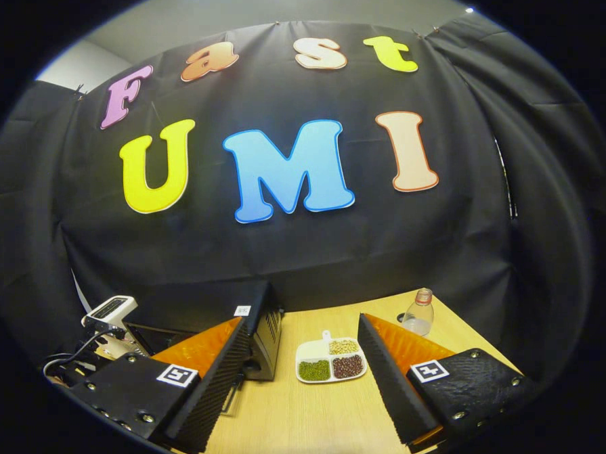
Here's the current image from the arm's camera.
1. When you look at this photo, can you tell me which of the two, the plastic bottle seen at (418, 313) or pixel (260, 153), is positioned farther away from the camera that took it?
Looks like pixel (260, 153).
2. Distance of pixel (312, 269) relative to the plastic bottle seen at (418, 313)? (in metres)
It's about 0.346 m.
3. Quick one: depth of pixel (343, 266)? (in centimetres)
I'd say 60.8 cm.
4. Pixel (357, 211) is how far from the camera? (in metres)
About 0.572 m.
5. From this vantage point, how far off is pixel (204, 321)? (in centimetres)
I'd say 34.8 cm.
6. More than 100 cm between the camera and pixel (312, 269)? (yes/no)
No
